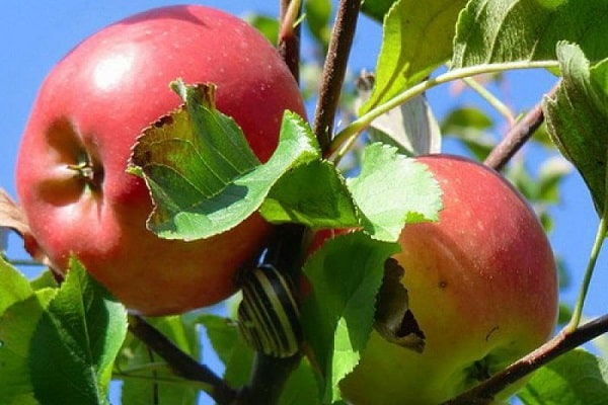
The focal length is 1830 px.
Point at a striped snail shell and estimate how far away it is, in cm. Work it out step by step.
Location: (270, 313)
Endpoints: (258, 267), (280, 356)
Apparent span = sqrt((280 - 258)^2 + (356 - 267)^2) = 92 px
Real span: about 2.3 cm
Distance = focal length * real span / apparent span = 1830 * 2.3 / 92 = 45.8 cm
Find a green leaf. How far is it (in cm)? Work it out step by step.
Location: (211, 168)
Endpoints: (148, 184), (314, 138)
Apparent span = sqrt((314 - 148)^2 + (184 - 138)^2) = 172 px
Real span: about 4.0 cm
Distance = focal length * real span / apparent span = 1830 * 4.0 / 172 = 42.6 cm
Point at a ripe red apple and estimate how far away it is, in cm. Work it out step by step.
Location: (107, 134)
Endpoints: (98, 279), (199, 6)
Apparent span = sqrt((199 - 98)^2 + (279 - 6)^2) = 291 px
Real span: about 7.4 cm
Distance = focal length * real span / apparent span = 1830 * 7.4 / 291 = 46.5 cm
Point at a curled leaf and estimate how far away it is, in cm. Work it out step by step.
Location: (396, 311)
Endpoints: (386, 260), (406, 347)
Apparent span = sqrt((406 - 386)^2 + (347 - 260)^2) = 89 px
Real span: about 2.2 cm
Distance = focal length * real span / apparent span = 1830 * 2.2 / 89 = 45.2 cm
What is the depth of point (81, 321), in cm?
44.5
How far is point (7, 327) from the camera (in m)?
0.445
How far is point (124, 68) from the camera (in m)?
0.456
